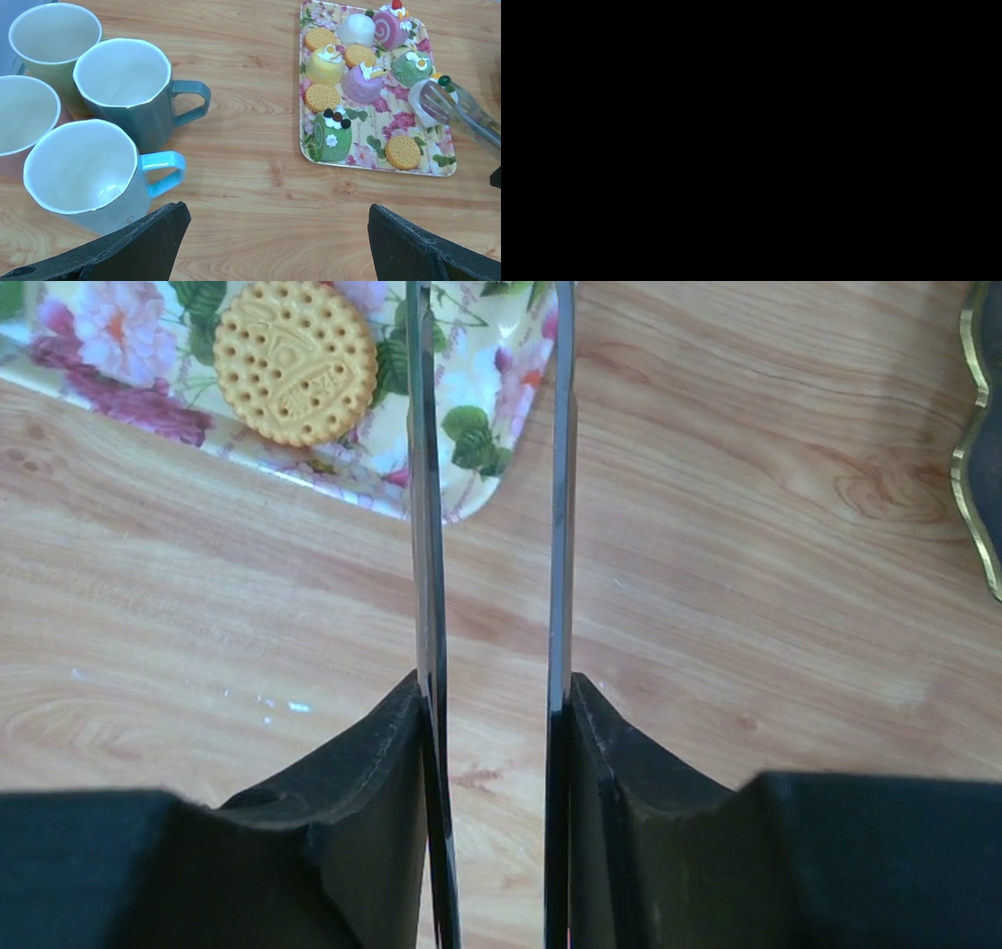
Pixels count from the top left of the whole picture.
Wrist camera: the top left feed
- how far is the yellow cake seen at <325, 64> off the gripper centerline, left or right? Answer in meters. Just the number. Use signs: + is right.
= +0.067
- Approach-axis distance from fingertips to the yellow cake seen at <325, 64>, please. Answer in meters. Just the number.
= 0.318
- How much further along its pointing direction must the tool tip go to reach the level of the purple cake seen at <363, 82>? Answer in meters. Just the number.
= 0.294
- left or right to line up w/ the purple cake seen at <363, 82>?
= right
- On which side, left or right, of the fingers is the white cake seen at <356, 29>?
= right
